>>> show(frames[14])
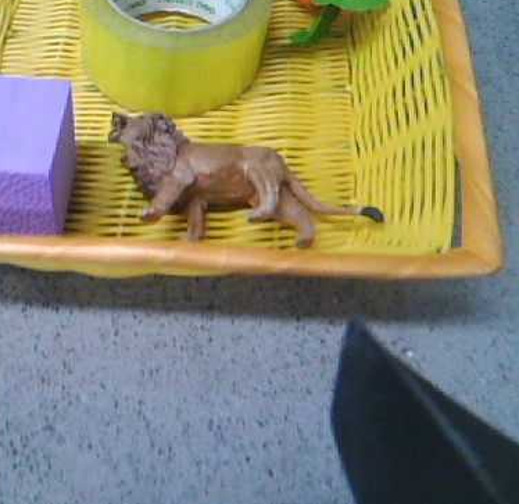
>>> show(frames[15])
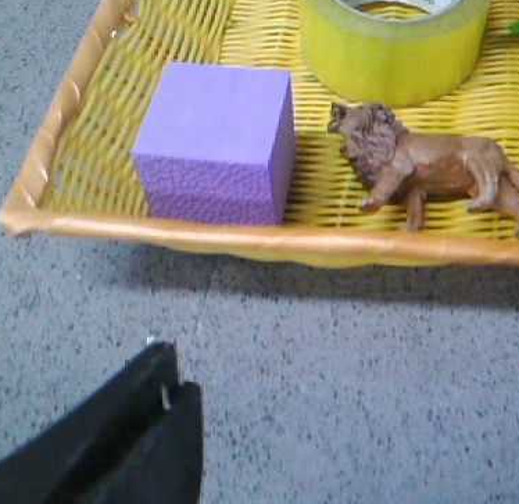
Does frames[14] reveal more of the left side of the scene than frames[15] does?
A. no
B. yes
A.
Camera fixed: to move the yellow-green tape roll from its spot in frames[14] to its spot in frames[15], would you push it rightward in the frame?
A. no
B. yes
B.
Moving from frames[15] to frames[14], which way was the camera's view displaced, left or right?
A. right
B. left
A.
